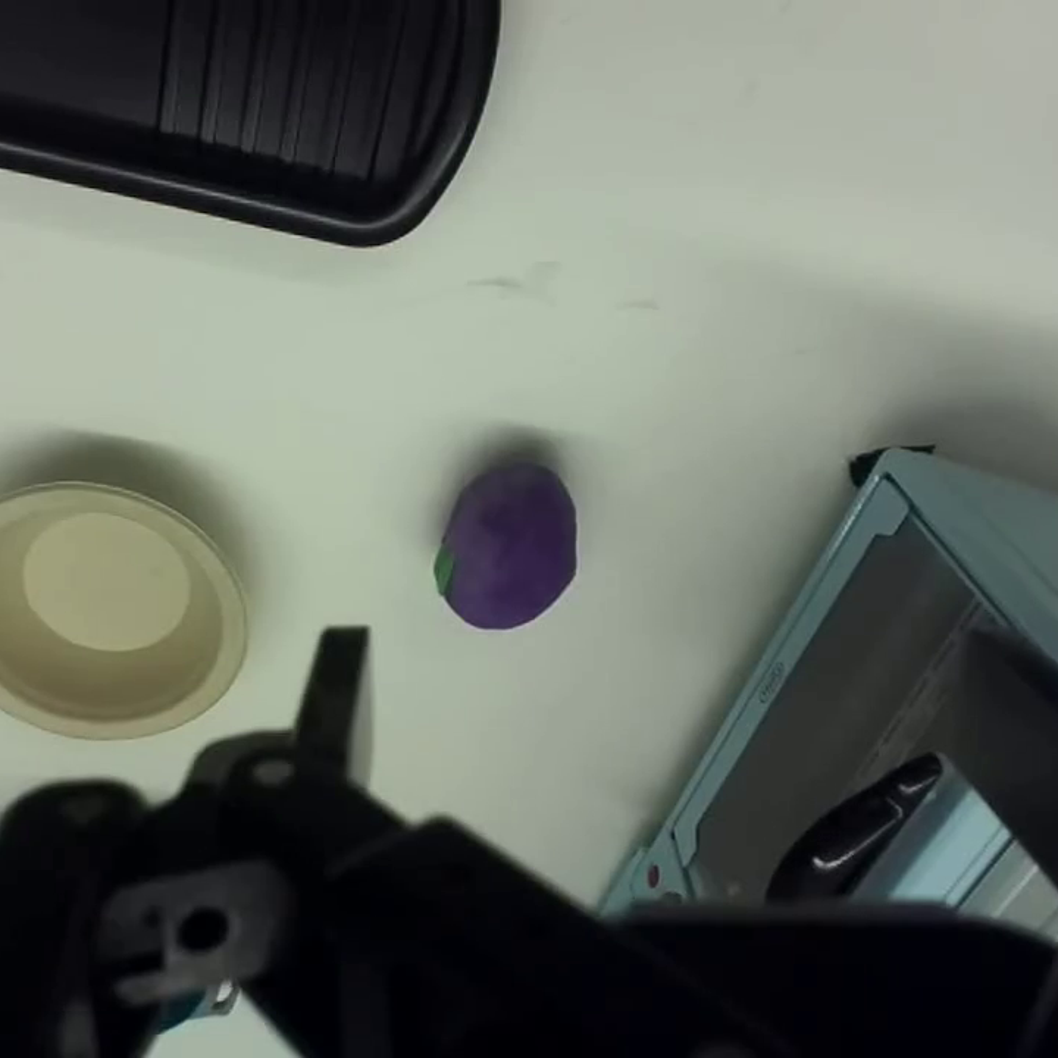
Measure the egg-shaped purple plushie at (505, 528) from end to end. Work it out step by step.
Actual span ≈ 7.9 cm
Endpoints: (505, 466), (505, 628)
Span in the image = 628 − 466 = 162 px
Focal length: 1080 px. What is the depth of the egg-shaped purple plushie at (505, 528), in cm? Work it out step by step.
Depth = focal length × actual span ÷ span in the image = 1080 × 7.9 ÷ 162 = 52.7 cm
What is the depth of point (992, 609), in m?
0.422
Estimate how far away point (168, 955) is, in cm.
11.4
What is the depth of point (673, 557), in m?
0.588
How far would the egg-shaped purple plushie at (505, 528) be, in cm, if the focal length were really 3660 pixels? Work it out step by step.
Depth = focal length × actual span ÷ span in the image = 3660 × 7.9 ÷ 162 = 178.5 cm
